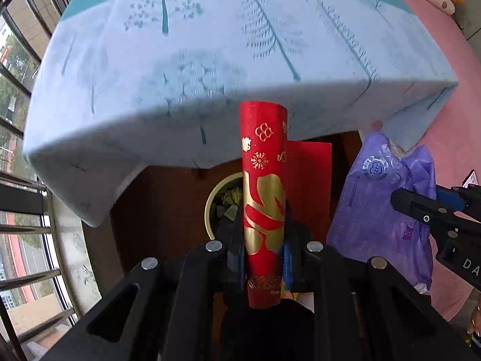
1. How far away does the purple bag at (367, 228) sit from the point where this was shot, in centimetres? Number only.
12.9
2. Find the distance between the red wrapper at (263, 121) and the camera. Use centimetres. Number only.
7.7
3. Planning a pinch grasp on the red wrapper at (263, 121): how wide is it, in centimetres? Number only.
1.6
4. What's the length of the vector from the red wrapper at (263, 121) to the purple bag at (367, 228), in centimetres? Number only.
11.2
